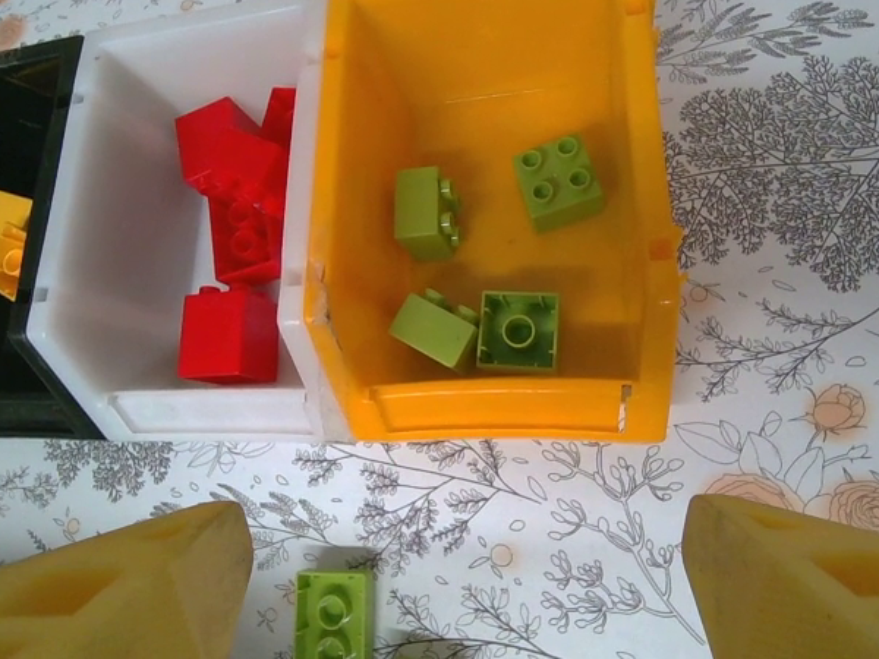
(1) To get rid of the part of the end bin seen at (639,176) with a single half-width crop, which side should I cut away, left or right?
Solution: Right
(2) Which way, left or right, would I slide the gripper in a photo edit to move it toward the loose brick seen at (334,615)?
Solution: Left
